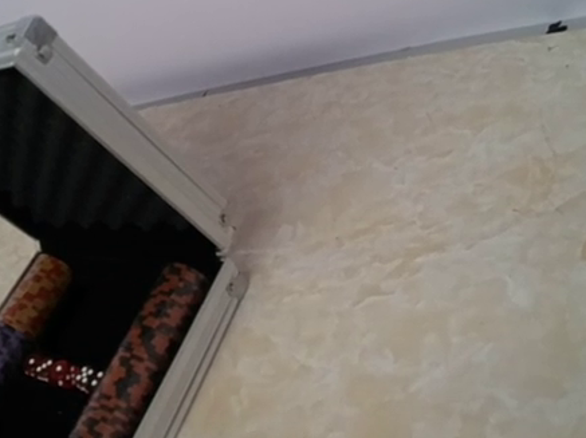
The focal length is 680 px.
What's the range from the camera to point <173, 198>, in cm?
41.1 centimetres.
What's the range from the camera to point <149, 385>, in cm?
41.3 centimetres.
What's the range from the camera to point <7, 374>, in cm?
47.9 centimetres.
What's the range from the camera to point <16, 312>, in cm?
50.0 centimetres.
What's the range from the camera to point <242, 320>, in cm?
46.6 centimetres.
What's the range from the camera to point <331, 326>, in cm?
43.2 centimetres.
